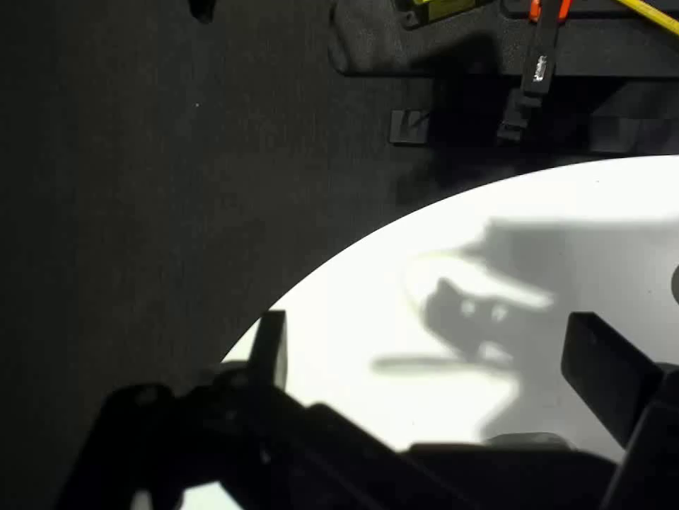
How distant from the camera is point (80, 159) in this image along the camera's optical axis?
141.1 centimetres

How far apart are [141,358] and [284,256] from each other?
496mm

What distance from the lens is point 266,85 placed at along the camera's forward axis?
130.1cm

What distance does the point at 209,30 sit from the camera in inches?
52.13

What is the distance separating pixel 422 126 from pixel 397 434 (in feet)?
2.894

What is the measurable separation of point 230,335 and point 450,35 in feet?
3.488

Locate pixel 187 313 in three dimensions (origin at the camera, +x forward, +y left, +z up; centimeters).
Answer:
(137.1, 40.4, -15.5)

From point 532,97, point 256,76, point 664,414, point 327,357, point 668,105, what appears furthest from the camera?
point 256,76

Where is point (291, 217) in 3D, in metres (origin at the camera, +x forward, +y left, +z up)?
(1.304, 0.123, 0.093)

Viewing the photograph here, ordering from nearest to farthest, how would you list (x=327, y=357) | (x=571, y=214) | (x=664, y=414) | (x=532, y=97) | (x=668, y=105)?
(x=664, y=414) → (x=532, y=97) → (x=571, y=214) → (x=327, y=357) → (x=668, y=105)

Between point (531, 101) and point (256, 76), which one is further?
point (256, 76)

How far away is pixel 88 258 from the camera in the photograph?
55.84 inches

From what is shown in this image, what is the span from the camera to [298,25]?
127.8 centimetres

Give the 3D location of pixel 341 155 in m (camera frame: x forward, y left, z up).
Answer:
(1.271, -0.005, 0.243)

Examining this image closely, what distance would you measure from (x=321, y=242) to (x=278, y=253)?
4.56 inches

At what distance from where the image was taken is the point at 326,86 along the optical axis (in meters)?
1.271

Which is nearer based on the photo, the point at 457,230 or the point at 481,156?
the point at 457,230

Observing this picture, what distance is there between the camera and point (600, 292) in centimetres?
44.4

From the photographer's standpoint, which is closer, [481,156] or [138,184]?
[481,156]

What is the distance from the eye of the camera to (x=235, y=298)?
1.343 metres

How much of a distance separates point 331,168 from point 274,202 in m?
0.168

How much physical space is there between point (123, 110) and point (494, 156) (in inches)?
37.90

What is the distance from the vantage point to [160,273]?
4.523 ft
